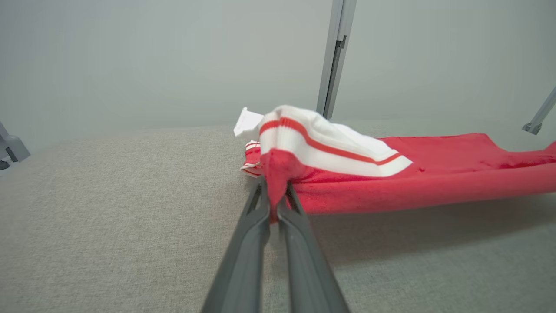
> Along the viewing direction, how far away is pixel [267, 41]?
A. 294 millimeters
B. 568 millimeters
B. 568 millimeters
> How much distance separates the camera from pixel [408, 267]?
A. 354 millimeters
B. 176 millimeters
B. 176 millimeters
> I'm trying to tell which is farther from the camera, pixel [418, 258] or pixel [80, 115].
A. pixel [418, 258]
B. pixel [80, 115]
B. pixel [80, 115]
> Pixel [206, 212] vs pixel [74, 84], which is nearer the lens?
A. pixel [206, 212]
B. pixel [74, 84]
A. pixel [206, 212]
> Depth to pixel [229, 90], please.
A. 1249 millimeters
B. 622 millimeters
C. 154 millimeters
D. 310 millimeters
B. 622 millimeters
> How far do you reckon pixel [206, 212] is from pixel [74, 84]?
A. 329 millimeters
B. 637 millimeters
B. 637 millimeters
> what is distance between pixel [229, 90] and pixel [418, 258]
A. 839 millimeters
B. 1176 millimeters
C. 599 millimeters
C. 599 millimeters
